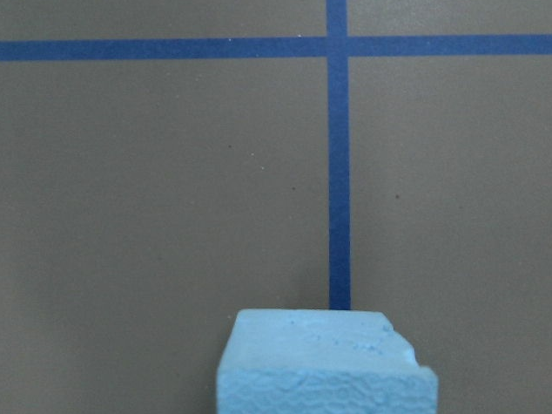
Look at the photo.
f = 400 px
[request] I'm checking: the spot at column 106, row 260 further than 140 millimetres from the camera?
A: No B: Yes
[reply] B
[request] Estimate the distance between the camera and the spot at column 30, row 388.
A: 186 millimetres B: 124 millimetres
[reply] A
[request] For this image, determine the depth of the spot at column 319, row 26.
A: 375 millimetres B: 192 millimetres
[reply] B
